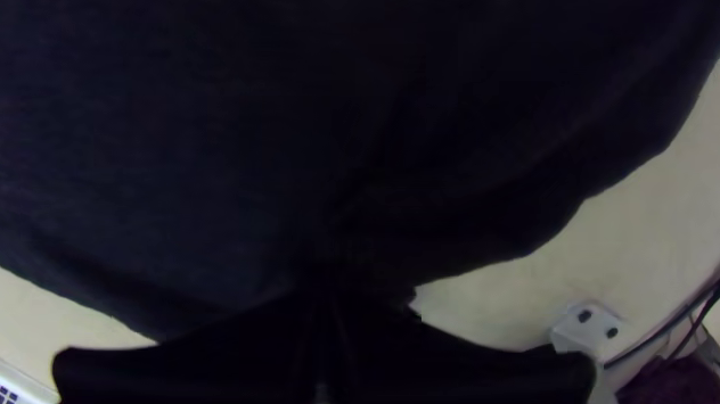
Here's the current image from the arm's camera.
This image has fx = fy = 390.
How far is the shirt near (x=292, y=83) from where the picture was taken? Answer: about 10.6 cm
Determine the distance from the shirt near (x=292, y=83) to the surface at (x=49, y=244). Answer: about 12.5 cm
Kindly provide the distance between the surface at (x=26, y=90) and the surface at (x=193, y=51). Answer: about 6.8 cm
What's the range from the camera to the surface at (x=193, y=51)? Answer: about 9.9 cm
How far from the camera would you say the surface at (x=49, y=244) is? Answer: about 12.8 cm
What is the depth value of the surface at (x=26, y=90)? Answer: about 9.6 cm
